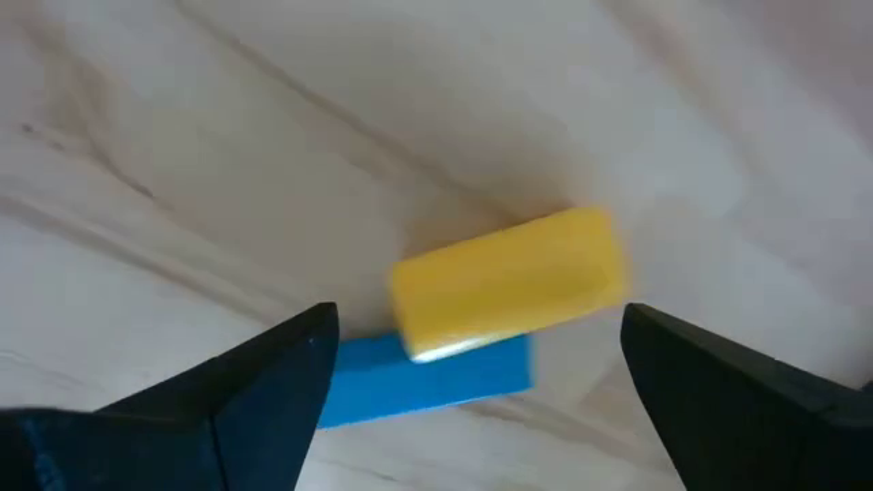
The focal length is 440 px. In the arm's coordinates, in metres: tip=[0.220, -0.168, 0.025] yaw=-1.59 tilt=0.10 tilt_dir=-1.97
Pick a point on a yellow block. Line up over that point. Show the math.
Yellow block: pixel (509, 284)
Going straight down, the gripper lands at: (478, 306)
Offset right in the picture ~ 0.008 m
Offset up in the picture ~ 0.005 m
Picture right, in the arm's axes = (cos(yaw), sin(yaw)) = (cos(-1.59), sin(-1.59)) = (-0.019, -1.000)
Picture up, in the arm's axes = (-sin(yaw), cos(yaw)) = (1.000, -0.019)
Move = offset right * picture right + offset up * picture up = 0.008 * (-0.019, -1.000) + 0.005 * (1.000, -0.019) = (0.005, -0.008) m
Goal = tip + move = (0.220, -0.168) + (0.005, -0.008) = (0.225, -0.176) m
Distance to move = sqrt(0.005**2 + (-0.008)**2) = 0.009 m
Lined up before moving (within 0.02 m)? 0.009 < 0.02, so yes
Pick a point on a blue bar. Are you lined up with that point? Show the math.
Blue bar: pixel (426, 377)
Going straight down, the gripper lands at: (478, 306)
Offset right in the picture ~ -0.013 m
Offset up in the picture ~ -0.031 m
Picture right, in the arm's axes = (cos(yaw), sin(yaw)) = (cos(-1.59), sin(-1.59)) = (-0.019, -1.000)
Picture up, in the arm's axes = (-sin(yaw), cos(yaw)) = (1.000, -0.019)
Move = offset right * picture right + offset up * picture up = -0.013 * (-0.019, -1.000) + (-0.031) * (1.000, -0.019) = (-0.031, 0.014) m
Goal = tip + move = (0.220, -0.168) + (-0.031, 0.014) = (0.189, -0.154) m
Distance to move = sqrt((-0.031)**2 + 0.014**2) = 0.034 m
Lined up (within 0.02 m)? 0.034 >= 0.02, so no
